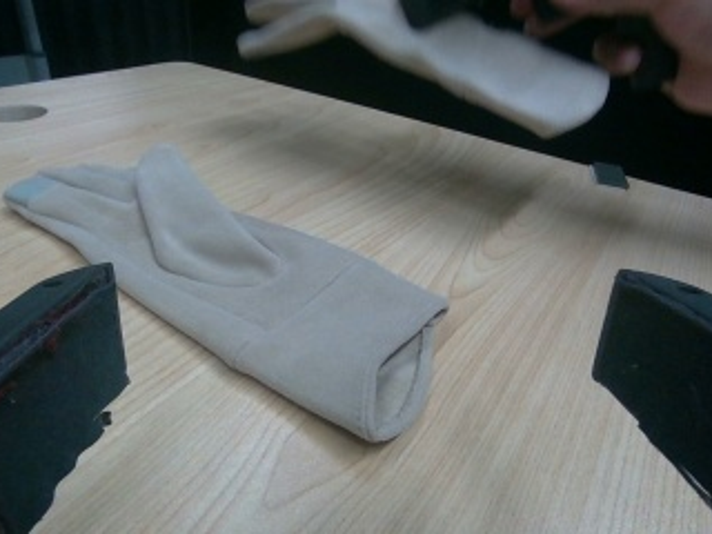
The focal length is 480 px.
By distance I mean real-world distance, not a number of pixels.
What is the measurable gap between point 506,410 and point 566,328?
64mm

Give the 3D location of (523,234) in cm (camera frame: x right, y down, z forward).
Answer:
(9.7, -1.9, 29.1)

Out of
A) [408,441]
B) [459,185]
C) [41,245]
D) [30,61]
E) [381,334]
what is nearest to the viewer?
[408,441]

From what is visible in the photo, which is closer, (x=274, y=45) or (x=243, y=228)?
(x=243, y=228)

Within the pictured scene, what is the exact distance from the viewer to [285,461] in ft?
0.479

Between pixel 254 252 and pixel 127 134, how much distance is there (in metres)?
0.216

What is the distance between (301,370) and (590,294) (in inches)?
6.00

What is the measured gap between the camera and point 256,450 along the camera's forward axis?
14.8 centimetres

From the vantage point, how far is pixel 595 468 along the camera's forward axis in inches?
6.30

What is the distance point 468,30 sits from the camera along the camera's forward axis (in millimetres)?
284

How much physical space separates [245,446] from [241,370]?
33 mm

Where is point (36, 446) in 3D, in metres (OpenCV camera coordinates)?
(-0.043, 0.024, 0.062)

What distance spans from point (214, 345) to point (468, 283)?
12.6 cm

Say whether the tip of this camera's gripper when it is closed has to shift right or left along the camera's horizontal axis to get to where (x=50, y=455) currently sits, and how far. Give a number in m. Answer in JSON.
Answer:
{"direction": "left", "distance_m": 0.043}

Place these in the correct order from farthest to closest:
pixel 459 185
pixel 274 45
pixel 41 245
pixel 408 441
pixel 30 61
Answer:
pixel 30 61 → pixel 459 185 → pixel 274 45 → pixel 41 245 → pixel 408 441

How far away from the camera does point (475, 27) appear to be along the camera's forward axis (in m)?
0.284

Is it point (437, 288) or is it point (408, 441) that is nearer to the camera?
point (408, 441)

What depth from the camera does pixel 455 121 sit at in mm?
507

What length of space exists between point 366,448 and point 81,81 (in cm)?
49.8

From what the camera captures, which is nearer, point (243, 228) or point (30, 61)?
point (243, 228)

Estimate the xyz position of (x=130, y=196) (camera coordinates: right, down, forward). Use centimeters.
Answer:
(-11.9, -3.7, 24.4)

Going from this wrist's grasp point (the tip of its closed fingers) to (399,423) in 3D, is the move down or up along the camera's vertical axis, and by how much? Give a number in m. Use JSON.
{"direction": "down", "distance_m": 0.044}

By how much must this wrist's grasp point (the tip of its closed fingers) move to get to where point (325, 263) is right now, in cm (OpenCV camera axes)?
(-1.4, -0.9, 11.2)

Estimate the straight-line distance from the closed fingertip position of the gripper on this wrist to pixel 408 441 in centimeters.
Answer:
6.8

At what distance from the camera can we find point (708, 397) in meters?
0.075

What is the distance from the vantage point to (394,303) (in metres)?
0.211

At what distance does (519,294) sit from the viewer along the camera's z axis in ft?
0.780
